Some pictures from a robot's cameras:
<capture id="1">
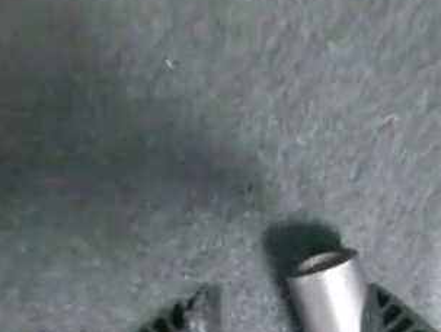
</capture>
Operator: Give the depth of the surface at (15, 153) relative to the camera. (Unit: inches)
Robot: 6.4
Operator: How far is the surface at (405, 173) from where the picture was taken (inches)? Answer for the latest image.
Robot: 6.2
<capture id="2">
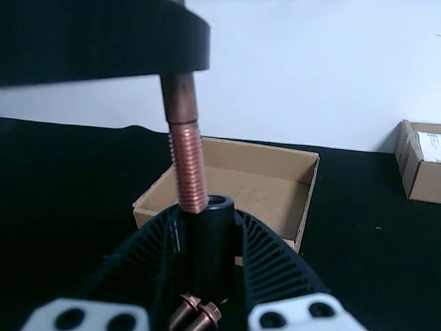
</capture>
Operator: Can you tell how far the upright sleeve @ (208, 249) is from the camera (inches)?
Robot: 4.6
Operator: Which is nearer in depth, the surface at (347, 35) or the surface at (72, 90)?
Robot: surface at (347, 35)
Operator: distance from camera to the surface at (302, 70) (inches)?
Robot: 16.3
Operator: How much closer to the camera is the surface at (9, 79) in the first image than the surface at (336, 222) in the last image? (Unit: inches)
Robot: 6.7
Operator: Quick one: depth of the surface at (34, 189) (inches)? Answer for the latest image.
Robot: 16.7
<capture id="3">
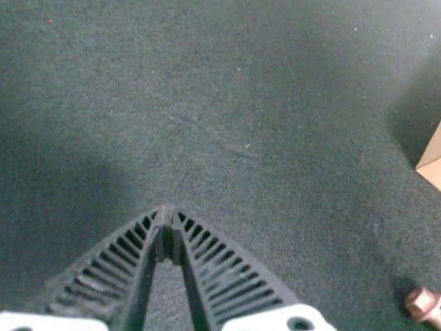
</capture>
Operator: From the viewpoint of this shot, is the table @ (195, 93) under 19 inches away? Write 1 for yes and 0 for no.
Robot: 1
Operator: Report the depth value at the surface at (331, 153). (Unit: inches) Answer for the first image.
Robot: 6.2
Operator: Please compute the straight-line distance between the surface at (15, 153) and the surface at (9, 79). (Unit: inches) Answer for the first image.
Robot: 0.7
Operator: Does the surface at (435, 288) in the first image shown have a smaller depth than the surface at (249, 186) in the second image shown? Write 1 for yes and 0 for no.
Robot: 1
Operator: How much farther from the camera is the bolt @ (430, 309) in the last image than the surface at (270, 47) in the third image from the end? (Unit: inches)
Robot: 1.2
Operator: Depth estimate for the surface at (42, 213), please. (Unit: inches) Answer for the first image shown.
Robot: 6.5
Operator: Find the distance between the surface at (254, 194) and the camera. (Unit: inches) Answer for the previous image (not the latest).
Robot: 14.8
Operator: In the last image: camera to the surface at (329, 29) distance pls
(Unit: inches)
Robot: 10.8
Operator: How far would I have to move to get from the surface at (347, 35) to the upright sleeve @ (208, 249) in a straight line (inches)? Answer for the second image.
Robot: 14.1
